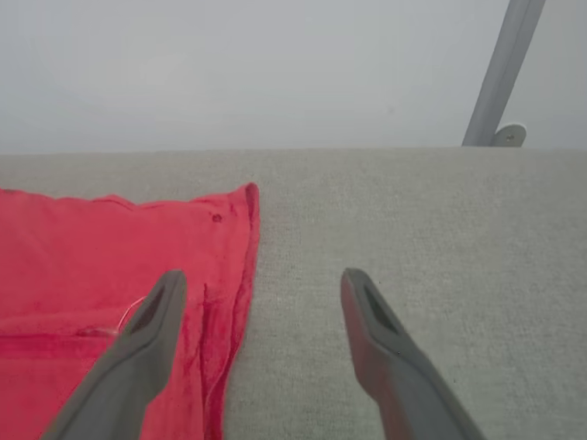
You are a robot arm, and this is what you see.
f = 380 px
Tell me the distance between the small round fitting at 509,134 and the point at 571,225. 12.8 in
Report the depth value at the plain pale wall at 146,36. 17.3 in
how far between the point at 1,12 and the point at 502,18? 23.1 in
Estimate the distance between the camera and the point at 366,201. 12.4 in
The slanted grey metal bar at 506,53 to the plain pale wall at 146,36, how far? 17.4 in
